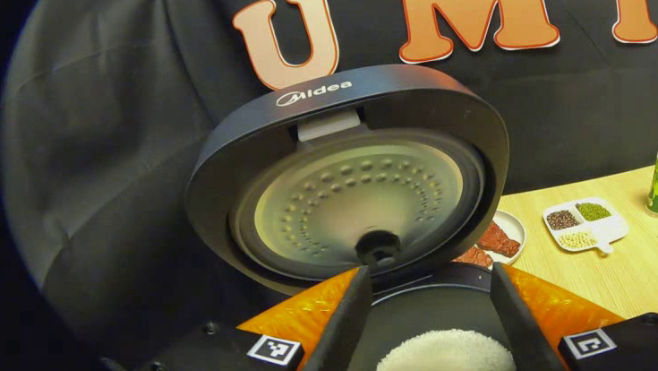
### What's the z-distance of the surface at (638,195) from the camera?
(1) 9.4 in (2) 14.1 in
2

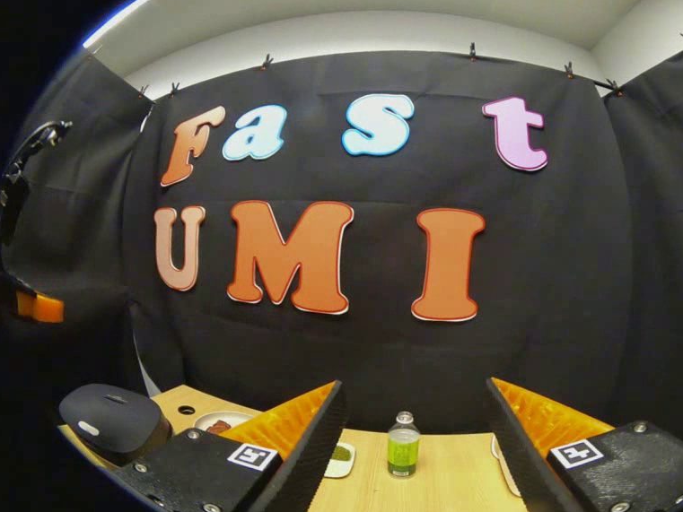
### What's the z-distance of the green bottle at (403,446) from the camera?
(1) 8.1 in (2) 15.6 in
2

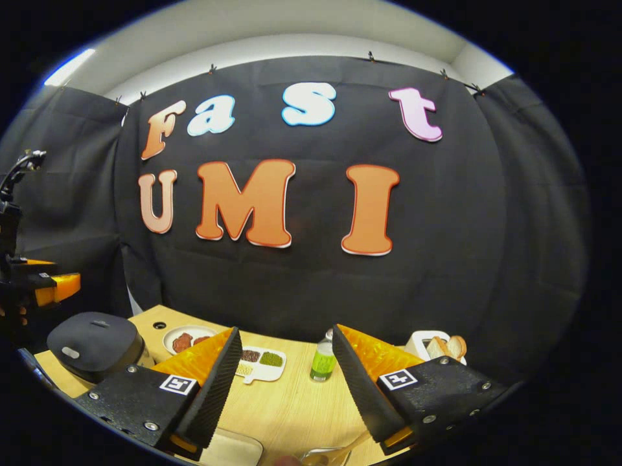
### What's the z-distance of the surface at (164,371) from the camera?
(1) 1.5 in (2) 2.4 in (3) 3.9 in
2

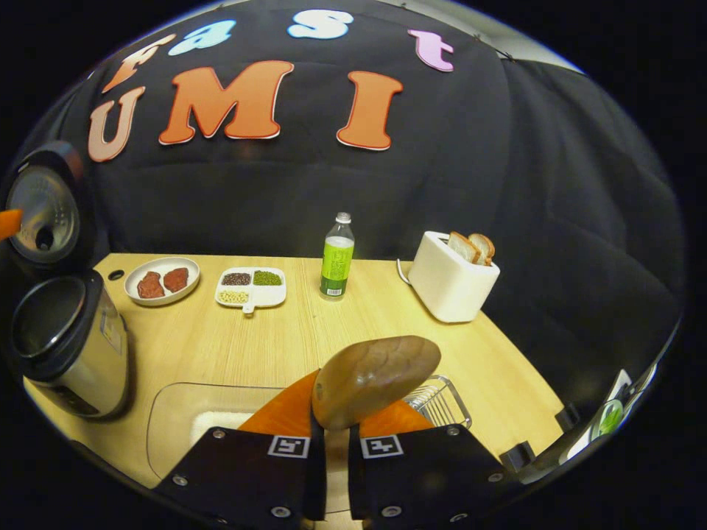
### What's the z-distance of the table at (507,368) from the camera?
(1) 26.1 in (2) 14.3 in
2

